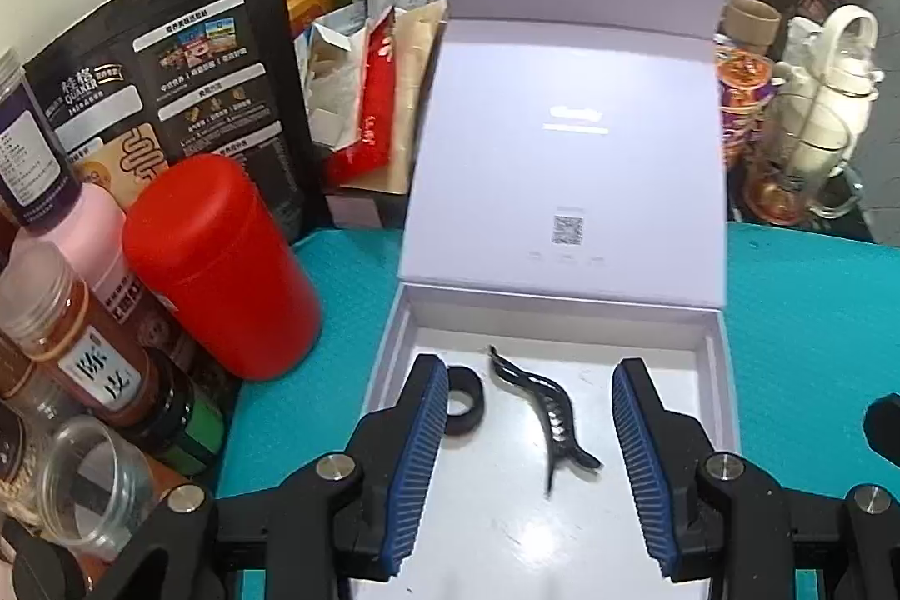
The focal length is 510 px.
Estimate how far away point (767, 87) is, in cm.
43.8
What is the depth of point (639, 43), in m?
0.382
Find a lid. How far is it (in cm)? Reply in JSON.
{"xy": [570, 171], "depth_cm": 35.4}
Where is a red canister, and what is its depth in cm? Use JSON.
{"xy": [204, 242], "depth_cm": 25.5}
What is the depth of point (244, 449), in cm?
30.8
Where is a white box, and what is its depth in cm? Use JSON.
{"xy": [575, 99], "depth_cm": 37.0}
